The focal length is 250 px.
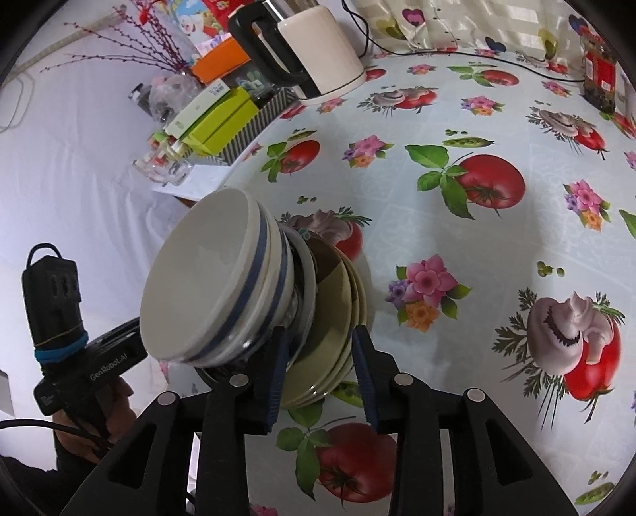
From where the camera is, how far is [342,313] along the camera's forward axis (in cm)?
15.2

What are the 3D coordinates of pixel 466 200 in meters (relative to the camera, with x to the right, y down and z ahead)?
(0.123, -0.058, 0.170)

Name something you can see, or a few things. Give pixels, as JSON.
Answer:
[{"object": "cream electric kettle", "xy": [318, 52]}]

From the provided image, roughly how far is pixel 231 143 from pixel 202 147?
0.097 m

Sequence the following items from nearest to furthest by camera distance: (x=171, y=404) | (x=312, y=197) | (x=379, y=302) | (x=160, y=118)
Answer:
(x=171, y=404), (x=379, y=302), (x=312, y=197), (x=160, y=118)

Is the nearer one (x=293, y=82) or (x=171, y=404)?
(x=171, y=404)

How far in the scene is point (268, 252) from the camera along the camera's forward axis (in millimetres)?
116

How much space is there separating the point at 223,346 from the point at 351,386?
9.9 cm

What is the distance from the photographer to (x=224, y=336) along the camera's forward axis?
0.103 meters

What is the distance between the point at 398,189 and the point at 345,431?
205mm

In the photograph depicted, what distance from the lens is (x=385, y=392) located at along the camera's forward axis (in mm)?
73

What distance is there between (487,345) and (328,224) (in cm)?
17.3

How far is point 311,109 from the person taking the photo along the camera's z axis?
1.213 ft

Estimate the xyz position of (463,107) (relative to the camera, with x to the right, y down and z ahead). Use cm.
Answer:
(17.8, -19.8, 20.9)

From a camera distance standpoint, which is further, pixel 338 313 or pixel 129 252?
pixel 129 252

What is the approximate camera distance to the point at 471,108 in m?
0.202

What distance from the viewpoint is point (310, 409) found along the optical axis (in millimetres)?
165

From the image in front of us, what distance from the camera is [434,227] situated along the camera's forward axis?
17.6cm
